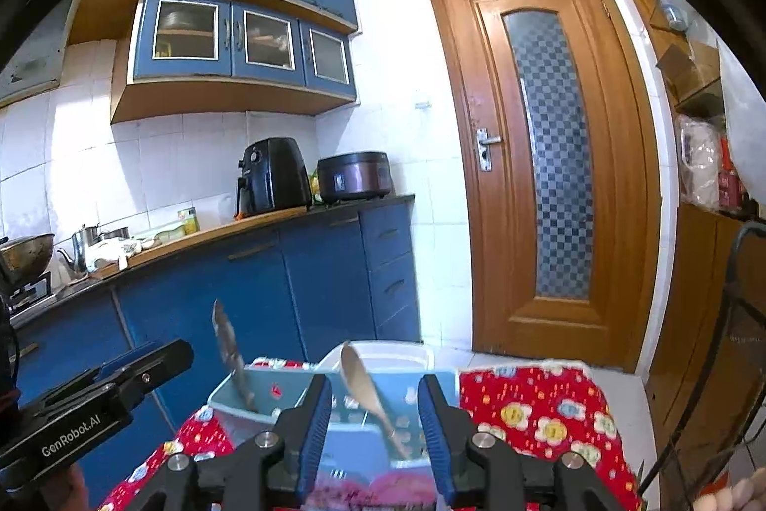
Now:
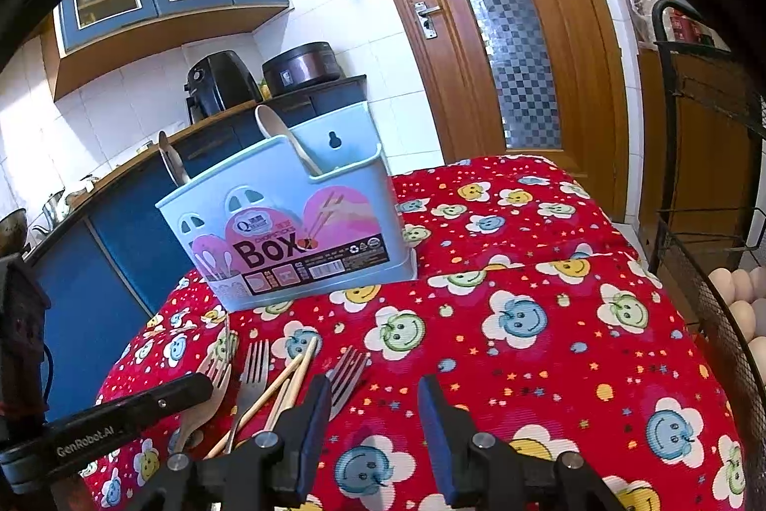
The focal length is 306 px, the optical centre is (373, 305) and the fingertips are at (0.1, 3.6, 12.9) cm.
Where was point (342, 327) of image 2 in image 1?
out of view
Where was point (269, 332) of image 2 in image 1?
out of view
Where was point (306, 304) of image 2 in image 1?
out of view
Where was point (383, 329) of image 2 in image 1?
out of view
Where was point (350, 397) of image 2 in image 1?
out of view
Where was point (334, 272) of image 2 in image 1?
out of view
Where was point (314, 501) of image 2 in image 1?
out of view
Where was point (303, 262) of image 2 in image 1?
[359, 505]
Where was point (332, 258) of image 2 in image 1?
[386, 506]
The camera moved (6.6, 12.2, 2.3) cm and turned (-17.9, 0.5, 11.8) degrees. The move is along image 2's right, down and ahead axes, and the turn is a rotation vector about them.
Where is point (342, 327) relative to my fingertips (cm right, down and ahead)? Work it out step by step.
Match in image 1: out of view, so can't triangulate
Estimated depth: about 21.2 cm
Right of the camera = (x - centre x) * depth / focal length = (342 - 373) * 21.2 / 306 = -2.1 cm
Down from the camera = (y - centre y) * depth / focal length = (327 - 305) * 21.2 / 306 = 1.5 cm
Offset = (right, down, depth) - fingertips = (-2.1, 1.5, 21.2) - (0.1, 3.6, 12.9) = (-2.2, -2.1, 8.3) cm
Is that point where the fingertips would close? no
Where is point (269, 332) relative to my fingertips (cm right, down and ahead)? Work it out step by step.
Match in image 1: out of view, so can't triangulate
Estimated depth: about 22.6 cm
Right of the camera: about -8.0 cm
Down from the camera: about 2.1 cm
Offset = (right, down, depth) - fingertips = (-8.0, 2.1, 22.6) - (0.1, 3.6, 12.9) = (-8.1, -1.5, 9.7) cm
Is that point where the fingertips would close? no
